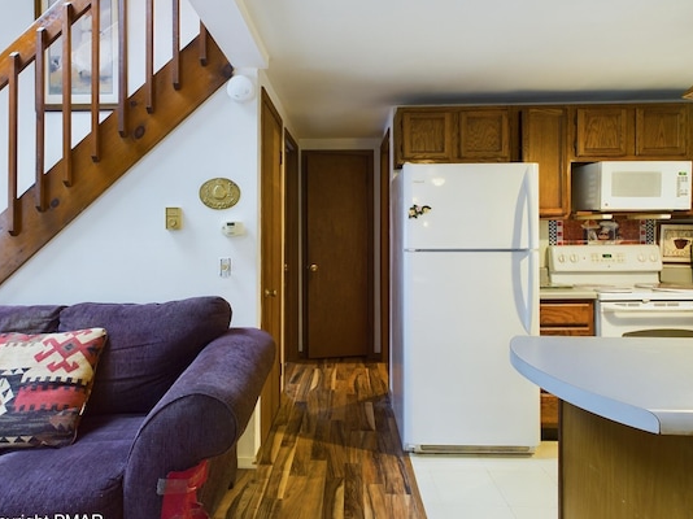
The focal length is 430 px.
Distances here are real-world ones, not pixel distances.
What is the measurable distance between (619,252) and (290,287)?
8.95ft

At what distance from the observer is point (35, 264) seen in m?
2.19

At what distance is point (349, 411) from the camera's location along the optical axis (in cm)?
318

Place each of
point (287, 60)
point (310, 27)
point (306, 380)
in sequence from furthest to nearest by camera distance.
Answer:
point (306, 380)
point (287, 60)
point (310, 27)

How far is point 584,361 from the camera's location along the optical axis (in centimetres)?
111

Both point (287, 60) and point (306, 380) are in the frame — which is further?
point (306, 380)

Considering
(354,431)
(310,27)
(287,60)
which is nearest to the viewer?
(310,27)

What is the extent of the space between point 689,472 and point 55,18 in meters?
2.95

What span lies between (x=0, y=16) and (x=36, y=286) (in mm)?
2230

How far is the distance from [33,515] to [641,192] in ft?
11.0

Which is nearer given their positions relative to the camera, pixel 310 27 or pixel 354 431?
pixel 310 27

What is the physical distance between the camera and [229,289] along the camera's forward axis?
226cm

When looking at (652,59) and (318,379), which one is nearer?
(652,59)

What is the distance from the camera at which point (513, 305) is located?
251 cm

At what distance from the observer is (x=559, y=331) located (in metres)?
2.71

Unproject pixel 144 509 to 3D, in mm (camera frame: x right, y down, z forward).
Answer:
(-579, 713, 1251)

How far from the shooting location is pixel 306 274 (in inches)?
177

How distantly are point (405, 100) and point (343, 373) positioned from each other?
2.48 m

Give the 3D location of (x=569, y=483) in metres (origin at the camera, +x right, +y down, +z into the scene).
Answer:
(0.64, 0.64, 1.30)

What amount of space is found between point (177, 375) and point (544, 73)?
2564mm

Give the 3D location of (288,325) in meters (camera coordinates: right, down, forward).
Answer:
(-0.57, 0.63, 4.23)

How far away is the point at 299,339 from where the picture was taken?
14.8 ft

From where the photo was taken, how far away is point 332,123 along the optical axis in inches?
149
